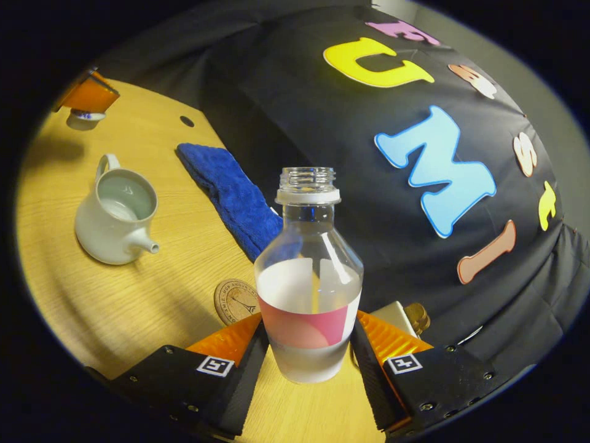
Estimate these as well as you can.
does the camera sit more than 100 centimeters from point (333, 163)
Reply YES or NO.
NO
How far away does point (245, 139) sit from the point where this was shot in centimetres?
57.2 centimeters
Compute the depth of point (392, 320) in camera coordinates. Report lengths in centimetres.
37.4 centimeters
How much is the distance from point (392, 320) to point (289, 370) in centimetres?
38.4 centimeters
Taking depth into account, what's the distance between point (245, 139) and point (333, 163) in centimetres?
29.7 centimeters
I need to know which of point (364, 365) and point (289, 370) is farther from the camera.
point (289, 370)
